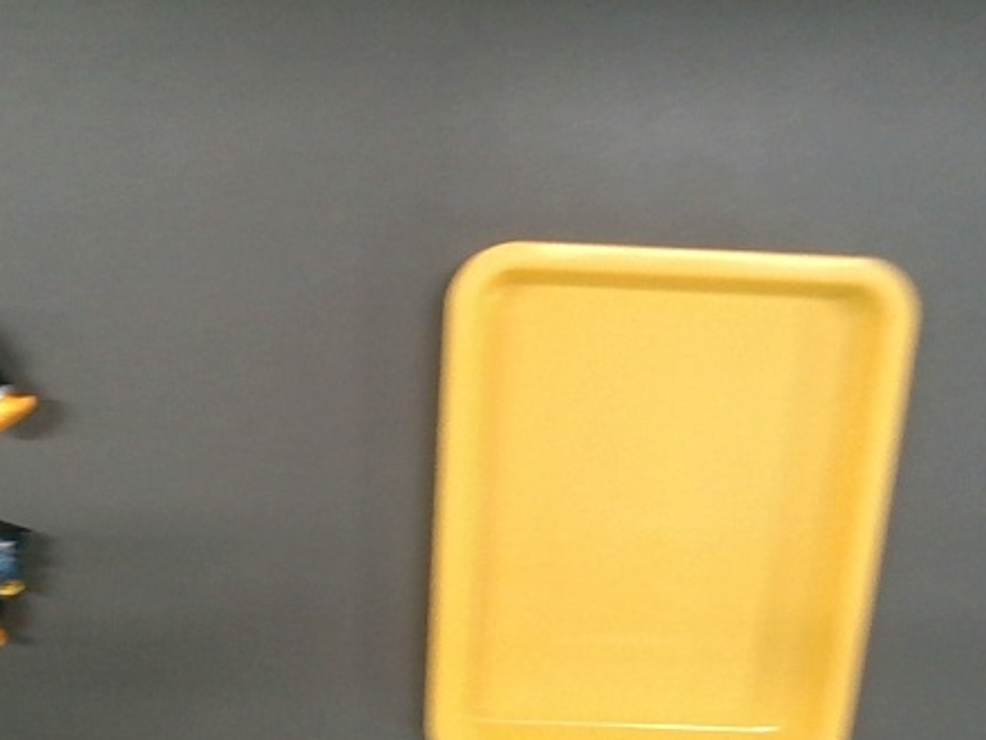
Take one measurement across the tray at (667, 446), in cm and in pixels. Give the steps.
Actual span: about 26.8 cm
Edge pixels: (437, 505), (884, 526)
Span in pixels = sqrt((884 - 437)^2 + (526 - 505)^2) = 447 px
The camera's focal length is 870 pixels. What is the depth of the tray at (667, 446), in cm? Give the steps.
Depth = focal length * actual span / span in pixels = 870 * 26.8 / 447 = 52.2 cm
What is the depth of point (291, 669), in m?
0.570
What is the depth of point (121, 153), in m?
0.497
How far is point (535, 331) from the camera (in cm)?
51.5
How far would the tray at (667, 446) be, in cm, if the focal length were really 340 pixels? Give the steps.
Depth = focal length * actual span / span in pixels = 340 * 26.8 / 447 = 20.4 cm
